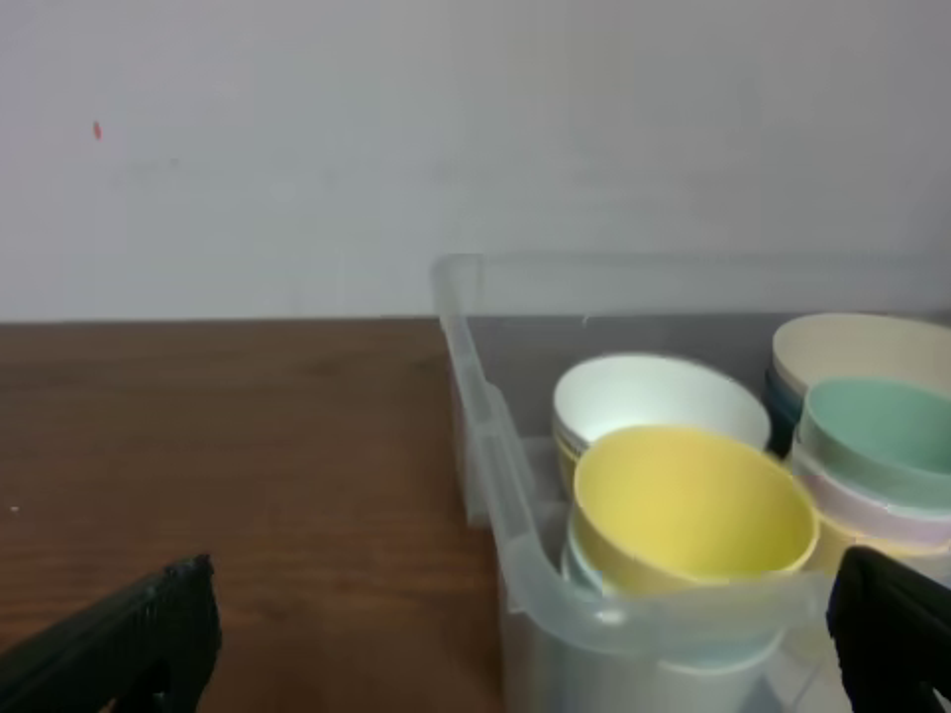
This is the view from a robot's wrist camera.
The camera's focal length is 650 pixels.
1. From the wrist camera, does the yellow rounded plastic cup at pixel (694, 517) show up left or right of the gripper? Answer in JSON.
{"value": "right"}
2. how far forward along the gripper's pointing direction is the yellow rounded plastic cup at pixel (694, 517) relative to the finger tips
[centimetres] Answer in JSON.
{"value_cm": 11.3}
